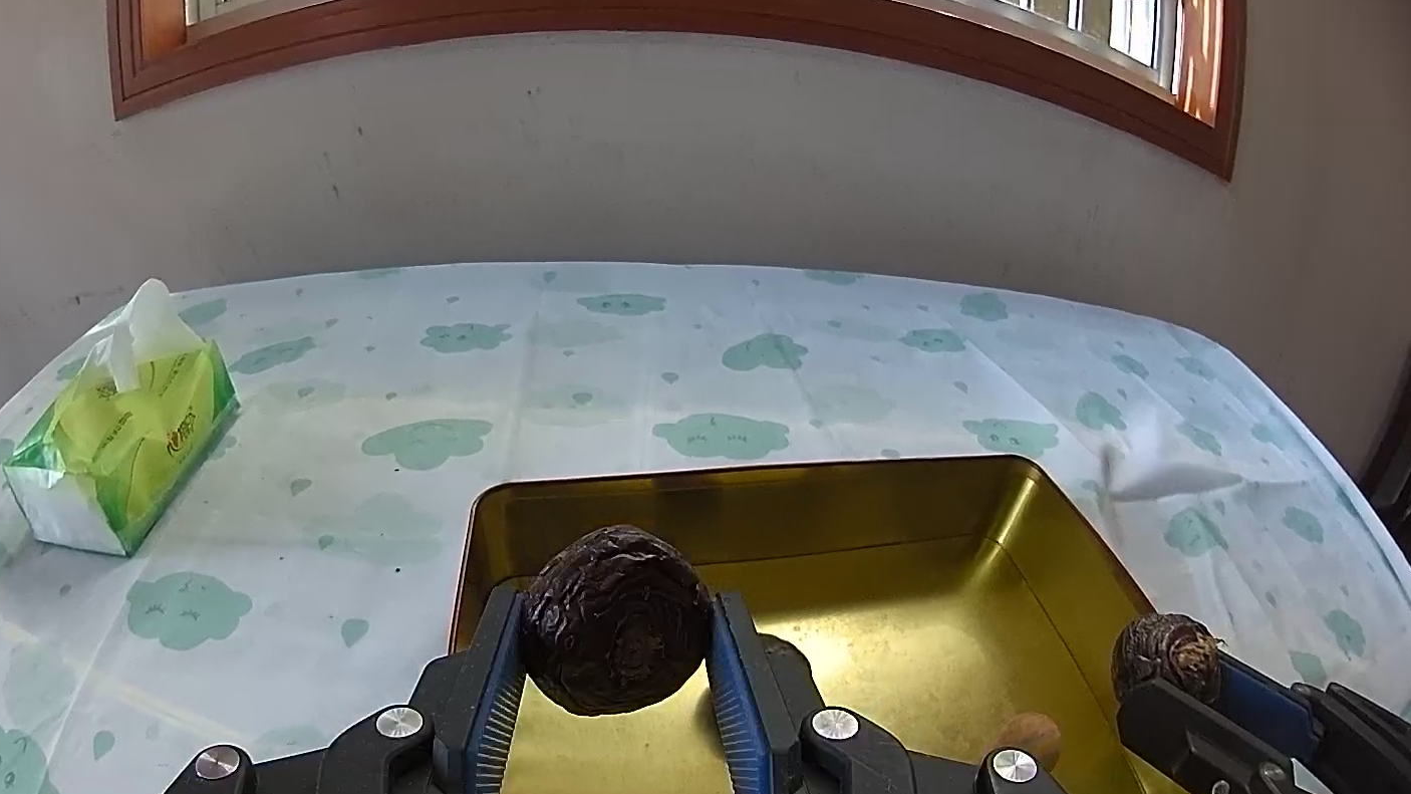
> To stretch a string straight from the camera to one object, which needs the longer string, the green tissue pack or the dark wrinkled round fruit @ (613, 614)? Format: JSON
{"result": "the green tissue pack"}
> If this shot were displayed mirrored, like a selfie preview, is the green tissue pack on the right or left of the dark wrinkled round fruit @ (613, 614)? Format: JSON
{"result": "right"}
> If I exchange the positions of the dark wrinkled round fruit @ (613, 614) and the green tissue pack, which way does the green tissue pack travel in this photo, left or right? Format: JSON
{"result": "right"}
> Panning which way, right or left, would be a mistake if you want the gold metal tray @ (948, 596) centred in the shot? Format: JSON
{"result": "left"}
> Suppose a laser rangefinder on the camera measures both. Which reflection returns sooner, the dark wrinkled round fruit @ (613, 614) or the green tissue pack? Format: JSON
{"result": "the dark wrinkled round fruit"}
